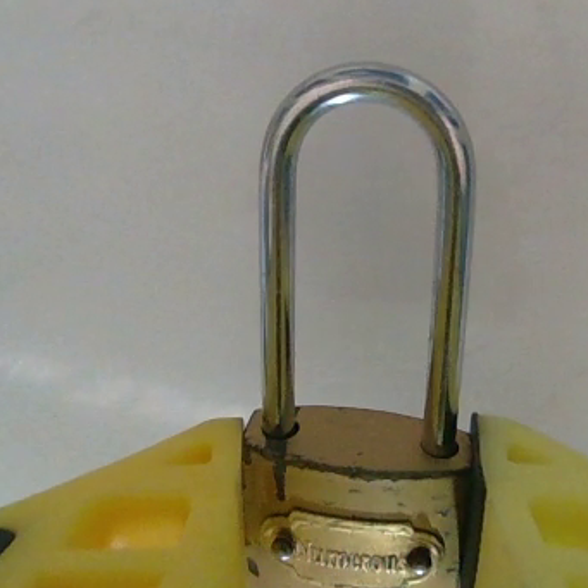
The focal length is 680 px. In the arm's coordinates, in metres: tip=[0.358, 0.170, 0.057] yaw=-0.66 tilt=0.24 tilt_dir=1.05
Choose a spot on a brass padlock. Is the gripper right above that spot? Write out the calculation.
Brass padlock: at (352, 492)
Going straight down, the gripper lands at: (361, 459)
Error right in the picture ≈ -0.001 m
Error up in the picture ≈ 0.006 m, ignoring height (the point only appears below the landing spot because of the viewpoint)
Picture right, in the arm's axes = (cos(yaw), sin(yaw)) = (cos(-0.66), sin(-0.66)) = (0.790, -0.613)
Picture up, in the arm's axes = (-sin(yaw), cos(yaw)) = (0.613, 0.790)
Move = error right · picture right + error up · picture up = -0.001 · (0.790, -0.613) + 0.006 · (0.613, 0.790) = (0.003, 0.005) m
Goal = tip + move = (0.358, 0.170) + (0.003, 0.005) = (0.361, 0.175) m
Distance to move = √(0.003² + 0.005²) = 0.006 m
Lined up (within 0.02 m)? 0.006 < 0.02, so yes
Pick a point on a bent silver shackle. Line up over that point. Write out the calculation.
Bent silver shackle: at (330, 88)
Going straight down, the gripper lands at: (361, 459)
Error right in the picture ≈ -0.004 m
Error up in the picture ≈ 0.050 m
Picture right, in the arm's axes = (cos(yaw), sin(yaw)) = (cos(-0.66), sin(-0.66)) = (0.790, -0.613)
Picture up, in the arm's axes = (-sin(yaw), cos(yaw)) = (0.613, 0.790)
Move = error right · picture right + error up · picture up = -0.004 · (0.790, -0.613) + 0.050 · (0.613, 0.790) = (0.027, 0.042) m
Goal = tip + move = (0.358, 0.170) + (0.027, 0.042) = (0.385, 0.212) m
Distance to move = √(0.027² + 0.042²) = 0.050 m
Lined up already (within 0.02 m)? 0.050 ≥ 0.02, so no
